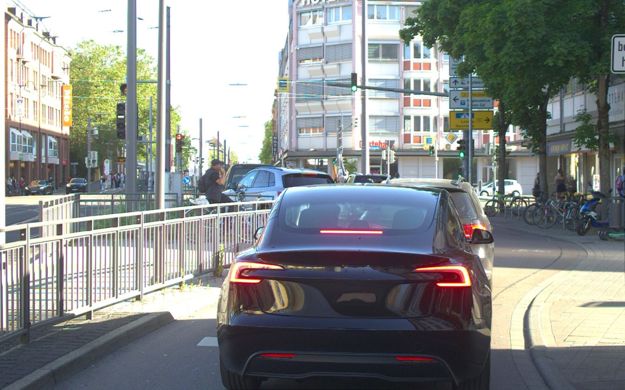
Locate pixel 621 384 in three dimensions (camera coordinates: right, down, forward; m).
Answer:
(2.24, 1.39, 8.02)

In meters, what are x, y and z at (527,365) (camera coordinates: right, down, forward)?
(1.79, 1.42, 9.16)

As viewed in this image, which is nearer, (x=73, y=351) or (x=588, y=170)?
(x=73, y=351)

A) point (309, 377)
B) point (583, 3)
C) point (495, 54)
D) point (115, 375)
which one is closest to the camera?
point (309, 377)

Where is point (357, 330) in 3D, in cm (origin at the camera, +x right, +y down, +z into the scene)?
(29, 85, 684)

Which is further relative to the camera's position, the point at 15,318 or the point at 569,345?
the point at 569,345

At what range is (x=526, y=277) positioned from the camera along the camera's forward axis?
1636cm

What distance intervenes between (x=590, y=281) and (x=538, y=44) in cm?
1295

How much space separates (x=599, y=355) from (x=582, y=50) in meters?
19.1

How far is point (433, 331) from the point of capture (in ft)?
22.2

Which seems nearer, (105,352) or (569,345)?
(105,352)

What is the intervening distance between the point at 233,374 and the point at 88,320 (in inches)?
131

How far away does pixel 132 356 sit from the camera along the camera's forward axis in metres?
9.22

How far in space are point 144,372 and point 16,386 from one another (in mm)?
1373

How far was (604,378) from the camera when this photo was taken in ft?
27.4

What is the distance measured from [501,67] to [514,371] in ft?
72.4

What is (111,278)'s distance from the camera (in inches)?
418

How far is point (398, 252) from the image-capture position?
683 centimetres

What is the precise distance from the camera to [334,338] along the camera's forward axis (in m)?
6.83

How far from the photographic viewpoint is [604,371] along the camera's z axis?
8.64 meters

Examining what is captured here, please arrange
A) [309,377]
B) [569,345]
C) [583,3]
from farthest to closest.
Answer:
[583,3]
[569,345]
[309,377]

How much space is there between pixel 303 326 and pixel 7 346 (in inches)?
103

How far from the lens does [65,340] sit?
9.27 meters
